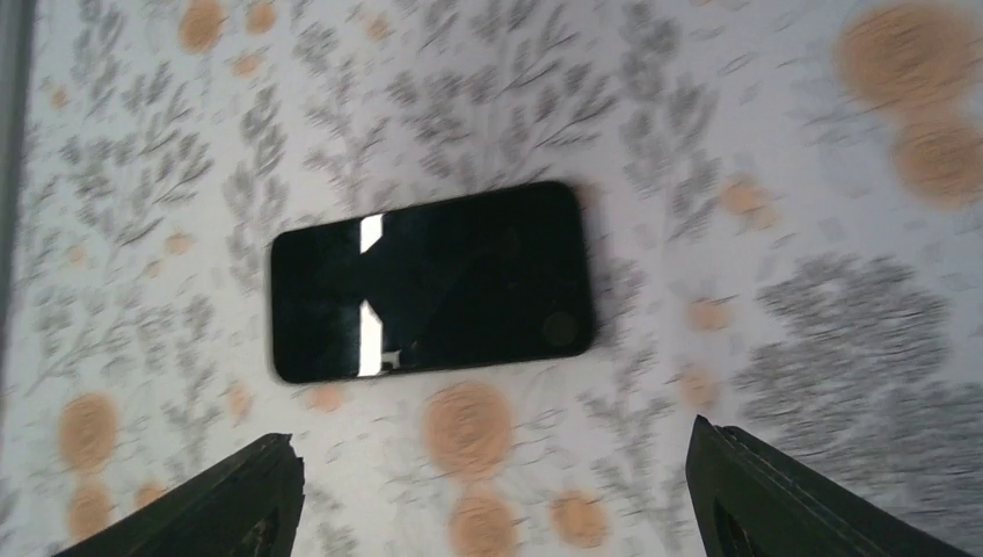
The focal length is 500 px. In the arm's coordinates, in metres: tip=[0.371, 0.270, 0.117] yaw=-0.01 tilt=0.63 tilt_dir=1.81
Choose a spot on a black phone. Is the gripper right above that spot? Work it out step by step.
Black phone: pixel (442, 284)
Where the gripper would land: (554, 410)
Gap right in the image ≈ -0.046 m
Gap up in the image ≈ 0.051 m
Image right, in the arm's axes = (cos(yaw), sin(yaw)) = (cos(-0.01), sin(-0.01)) = (1.000, -0.010)
Image up, in the arm's axes = (-sin(yaw), cos(yaw)) = (0.010, 1.000)
Move = gap right * image right + gap up * image up = -0.046 * (1.000, -0.010) + 0.051 * (0.010, 1.000) = (-0.045, 0.051) m
New position = tip + move = (0.371, 0.270) + (-0.045, 0.051) = (0.326, 0.321) m
Distance to move = sqrt((-0.045)^2 + 0.051^2) = 0.068 m
Lined up (within 0.02 m)? 0.068 >= 0.02, so no
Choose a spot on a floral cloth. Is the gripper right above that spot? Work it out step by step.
Floral cloth: pixel (756, 127)
Where the gripper would land: (554, 410)
Gap right in the image ≈ 0.082 m
Gap up in the image ≈ 0.109 m
Image right, in the arm's axes = (cos(yaw), sin(yaw)) = (cos(-0.01), sin(-0.01)) = (1.000, -0.010)
Image up, in the arm's axes = (-sin(yaw), cos(yaw)) = (0.010, 1.000)
Move = gap right * image right + gap up * image up = 0.082 * (1.000, -0.010) + 0.109 * (0.010, 1.000) = (0.083, 0.108) m
New position = tip + move = (0.371, 0.270) + (0.083, 0.108) = (0.454, 0.378) m
Distance to move = sqrt(0.083^2 + 0.108^2) = 0.136 m
Lined up (within 0.02 m)? 0.136 >= 0.02, so no
